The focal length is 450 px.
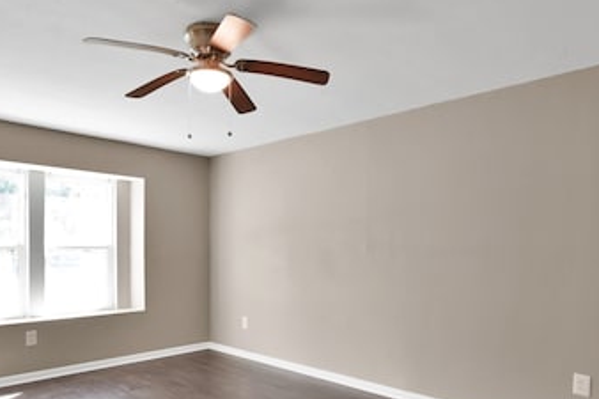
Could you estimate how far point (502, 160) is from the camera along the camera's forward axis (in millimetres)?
3336

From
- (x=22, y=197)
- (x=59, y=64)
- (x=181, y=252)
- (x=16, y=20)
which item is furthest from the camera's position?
(x=181, y=252)

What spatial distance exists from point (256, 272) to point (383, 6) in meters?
3.33

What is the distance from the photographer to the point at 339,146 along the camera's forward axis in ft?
14.3

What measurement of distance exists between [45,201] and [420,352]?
3.78 m

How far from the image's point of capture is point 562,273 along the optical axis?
9.78 ft

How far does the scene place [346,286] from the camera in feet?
13.6

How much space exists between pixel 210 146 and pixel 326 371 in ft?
8.84

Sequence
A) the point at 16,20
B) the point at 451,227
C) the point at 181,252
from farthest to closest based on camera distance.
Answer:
the point at 181,252 > the point at 451,227 > the point at 16,20

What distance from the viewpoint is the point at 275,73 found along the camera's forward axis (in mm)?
2266

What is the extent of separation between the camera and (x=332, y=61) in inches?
113

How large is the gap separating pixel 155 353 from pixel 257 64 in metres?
3.83

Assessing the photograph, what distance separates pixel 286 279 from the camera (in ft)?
15.3

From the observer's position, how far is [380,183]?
13.2 ft

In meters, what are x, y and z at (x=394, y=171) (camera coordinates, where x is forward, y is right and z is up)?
(3.94, 0.79, 0.22)

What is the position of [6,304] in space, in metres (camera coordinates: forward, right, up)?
(4.09, -2.81, -1.00)

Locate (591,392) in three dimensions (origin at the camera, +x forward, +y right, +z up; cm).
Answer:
(277, 180, -121)

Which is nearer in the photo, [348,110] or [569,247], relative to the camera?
[569,247]

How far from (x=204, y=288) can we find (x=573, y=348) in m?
3.91

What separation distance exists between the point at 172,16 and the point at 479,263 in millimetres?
2584

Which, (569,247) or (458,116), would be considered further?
(458,116)

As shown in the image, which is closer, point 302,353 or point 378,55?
point 378,55

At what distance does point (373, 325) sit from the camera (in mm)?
3902
